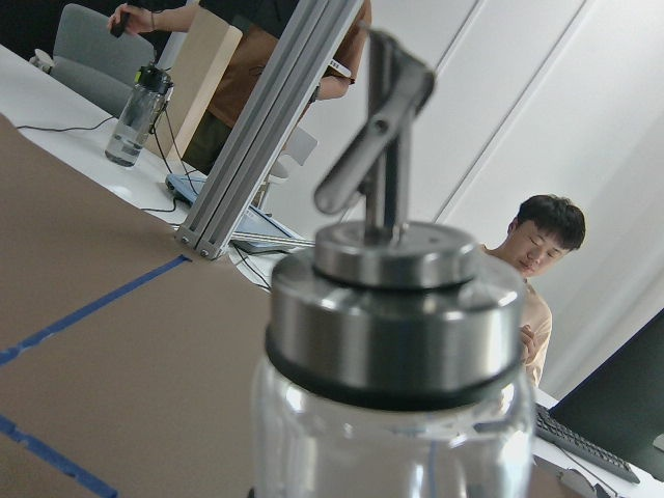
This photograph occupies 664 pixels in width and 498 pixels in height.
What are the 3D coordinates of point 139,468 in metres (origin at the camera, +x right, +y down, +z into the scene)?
(-0.135, 0.154, 0.333)

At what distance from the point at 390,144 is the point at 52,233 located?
0.47 m

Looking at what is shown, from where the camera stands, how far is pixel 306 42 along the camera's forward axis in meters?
0.58

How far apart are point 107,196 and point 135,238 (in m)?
0.10

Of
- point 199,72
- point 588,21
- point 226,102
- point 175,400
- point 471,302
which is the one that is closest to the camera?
point 471,302

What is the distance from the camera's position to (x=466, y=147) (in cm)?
245.3

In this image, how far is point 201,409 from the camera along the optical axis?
41.6 centimetres

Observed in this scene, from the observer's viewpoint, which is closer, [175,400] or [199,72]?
[175,400]

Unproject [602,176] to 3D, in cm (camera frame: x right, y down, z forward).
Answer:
(134.7, -35.3, 239.9)

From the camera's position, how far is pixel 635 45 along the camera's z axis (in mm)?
2243

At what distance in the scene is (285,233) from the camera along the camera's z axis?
4.022ft

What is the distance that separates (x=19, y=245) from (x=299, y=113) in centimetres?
34.4

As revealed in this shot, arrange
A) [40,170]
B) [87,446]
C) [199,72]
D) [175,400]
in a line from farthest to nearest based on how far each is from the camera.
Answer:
[199,72] > [40,170] > [175,400] > [87,446]

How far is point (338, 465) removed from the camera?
0.558 feet

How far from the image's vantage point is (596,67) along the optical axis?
228.8 centimetres

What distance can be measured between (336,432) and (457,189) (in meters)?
2.45

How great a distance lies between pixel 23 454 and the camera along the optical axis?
29.5 cm

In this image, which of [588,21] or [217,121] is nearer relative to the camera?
[217,121]

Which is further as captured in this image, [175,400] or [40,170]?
[40,170]

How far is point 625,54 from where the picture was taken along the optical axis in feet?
7.41

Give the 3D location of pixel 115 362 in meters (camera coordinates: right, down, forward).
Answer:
(-0.185, 0.098, 0.407)

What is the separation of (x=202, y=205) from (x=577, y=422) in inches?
27.10

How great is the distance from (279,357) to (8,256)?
0.39 m
